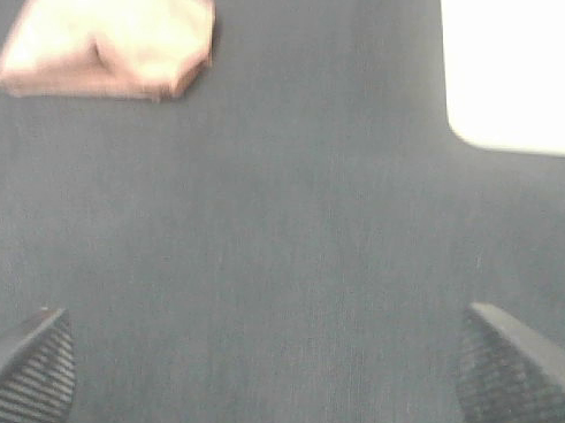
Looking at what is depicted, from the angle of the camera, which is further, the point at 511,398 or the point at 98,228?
the point at 98,228

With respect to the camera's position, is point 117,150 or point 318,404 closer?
point 318,404

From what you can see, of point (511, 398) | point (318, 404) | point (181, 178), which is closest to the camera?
point (511, 398)

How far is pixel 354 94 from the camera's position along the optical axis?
0.52 meters

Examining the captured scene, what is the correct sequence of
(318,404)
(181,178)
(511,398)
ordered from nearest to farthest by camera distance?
(511,398) → (318,404) → (181,178)

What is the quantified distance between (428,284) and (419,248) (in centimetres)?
2.9

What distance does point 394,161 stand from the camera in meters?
0.47

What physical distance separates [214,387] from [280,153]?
201 millimetres

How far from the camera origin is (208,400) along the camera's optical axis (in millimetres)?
354

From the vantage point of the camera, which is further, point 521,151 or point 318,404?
point 521,151

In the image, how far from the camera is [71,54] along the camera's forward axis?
517 millimetres

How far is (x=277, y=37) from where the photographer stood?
0.57 meters

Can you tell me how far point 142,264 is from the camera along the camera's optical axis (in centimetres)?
41.2

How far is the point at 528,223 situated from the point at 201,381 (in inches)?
10.22

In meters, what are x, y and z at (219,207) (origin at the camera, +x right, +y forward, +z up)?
(-0.049, 0.444, 0.003)

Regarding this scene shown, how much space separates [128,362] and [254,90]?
0.884 feet

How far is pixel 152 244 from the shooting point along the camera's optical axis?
0.42 metres

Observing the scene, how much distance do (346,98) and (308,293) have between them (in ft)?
0.66

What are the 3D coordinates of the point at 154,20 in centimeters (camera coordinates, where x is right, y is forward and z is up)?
(-12.1, 54.1, 18.2)

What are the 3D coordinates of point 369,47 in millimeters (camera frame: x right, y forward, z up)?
(84, 559, 159)

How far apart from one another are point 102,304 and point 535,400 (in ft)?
1.13

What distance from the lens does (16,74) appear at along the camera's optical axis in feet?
1.70

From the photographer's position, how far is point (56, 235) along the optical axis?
0.43m
